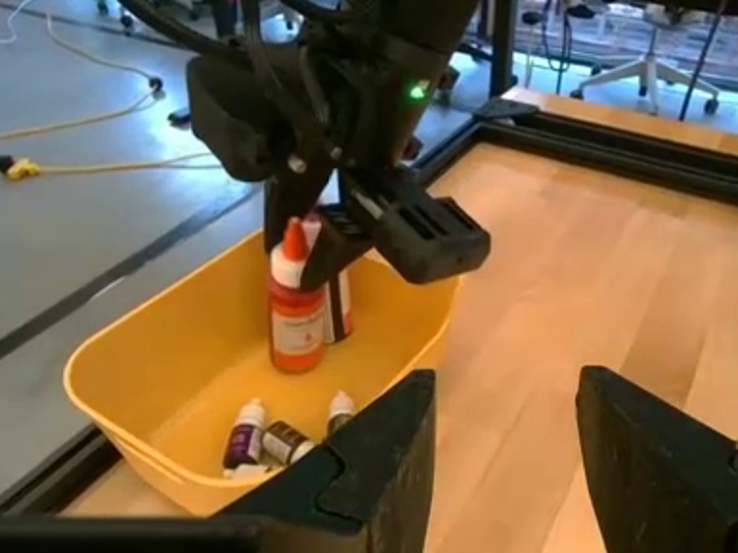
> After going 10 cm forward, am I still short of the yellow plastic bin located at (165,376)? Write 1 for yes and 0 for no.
1
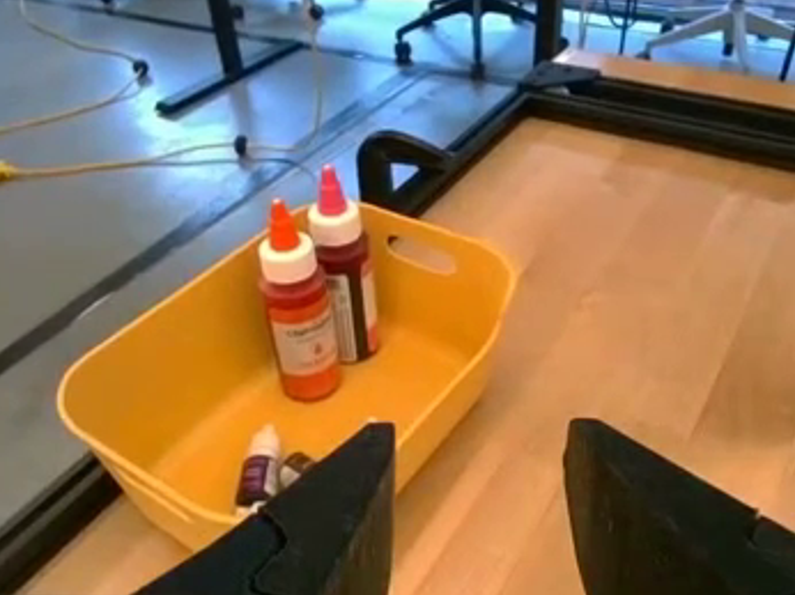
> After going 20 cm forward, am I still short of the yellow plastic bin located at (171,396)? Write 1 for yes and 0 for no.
1
